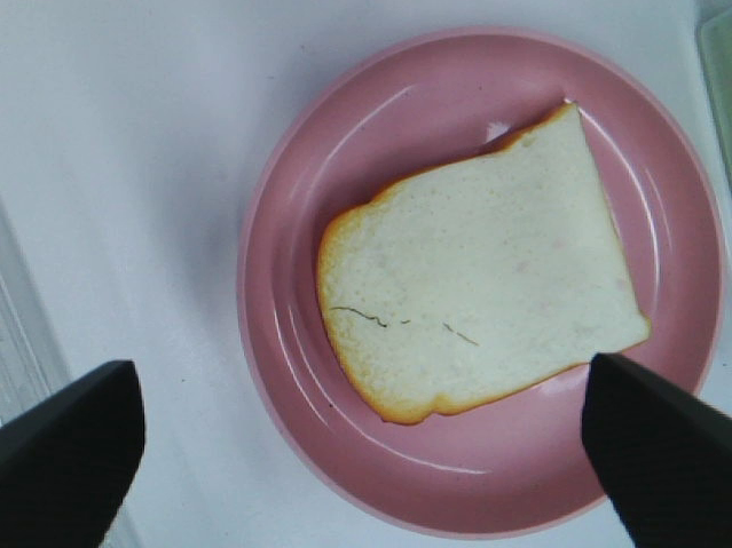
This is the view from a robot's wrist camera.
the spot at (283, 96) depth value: 245 millimetres
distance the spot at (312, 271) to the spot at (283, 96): 78 millimetres
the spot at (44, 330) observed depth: 244 millimetres
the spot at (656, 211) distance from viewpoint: 264 millimetres
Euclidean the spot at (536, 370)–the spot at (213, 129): 172 millimetres
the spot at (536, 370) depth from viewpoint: 241 millimetres
